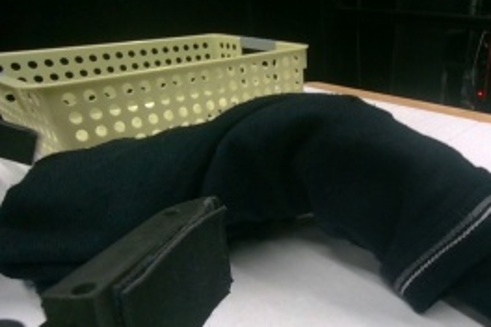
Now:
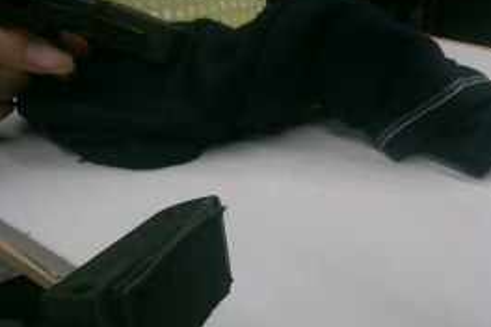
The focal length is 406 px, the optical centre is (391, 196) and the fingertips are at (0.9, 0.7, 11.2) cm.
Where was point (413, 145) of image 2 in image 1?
[439, 292]
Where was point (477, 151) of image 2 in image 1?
out of view
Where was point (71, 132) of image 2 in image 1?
[23, 270]
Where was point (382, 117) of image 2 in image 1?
[393, 261]
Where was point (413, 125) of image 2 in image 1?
[434, 267]
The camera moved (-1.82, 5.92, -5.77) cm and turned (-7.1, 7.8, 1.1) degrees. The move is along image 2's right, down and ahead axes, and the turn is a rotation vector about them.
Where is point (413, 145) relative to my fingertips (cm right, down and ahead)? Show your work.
Match in image 1: (439, 292)
Lens distortion: small
Without the rotation = (439, 292) rotated by (7.1, -7.8, -1.1) degrees = (384, 239)
Shift in y = 239 - 145 = 94 px
Pixels from centre = 239 - 196 = 43 px
Depth = (focal length * move down - pixels from centre * move ahead) / shift = (406 * 5.92 - 43 * (-5.77)) / 94 = (2403.52 - (-248.11)) / 94 = 2651.63 / 94 = 28.2 cm
Right of the camera = (x - centre x) * depth / focal length = (413 - 391) * 28.2 / 406 = 1.5 cm
Down from the camera = (y - centre y) * depth / focal length = (145 - 196) * 28.2 / 406 = -3.5 cm
Offset = (right, down, depth) - fingertips = (1.5, -3.5, 28.2) - (0.9, 0.7, 11.2) = (0.6, -4.2, 17.0) cm
Between the fingers? no
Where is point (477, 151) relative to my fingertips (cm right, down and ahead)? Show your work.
Match in image 1: out of view, so can't triangulate
Depth ≈ 26.3 cm
Right of the camera = (x - centre x) * depth / focal length = (477 - 391) * 26.3 / 406 = 5.6 cm
Down from the camera = (y - centre y) * depth / focal length = (151 - 196) * 26.3 / 406 = -2.9 cm
Offset = (right, down, depth) - fingertips = (5.6, -2.9, 26.3) - (0.9, 0.7, 11.2) = (4.7, -3.6, 15.1) cm
Between the fingers? no
